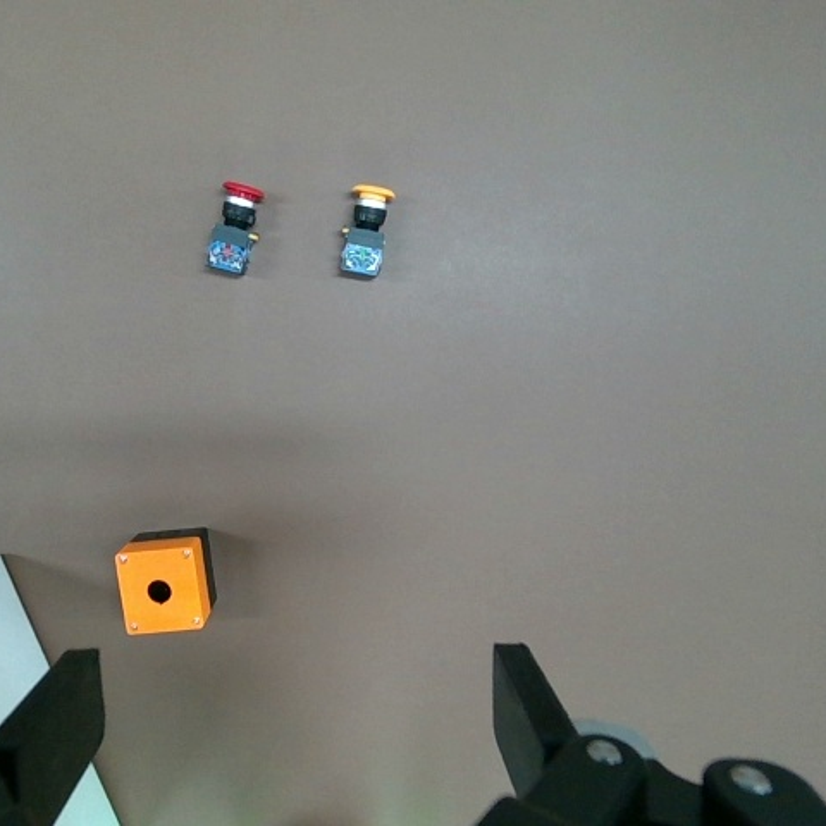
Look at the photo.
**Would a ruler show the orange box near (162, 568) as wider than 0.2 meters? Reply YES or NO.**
NO

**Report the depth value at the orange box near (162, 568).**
Around 0.594 meters.

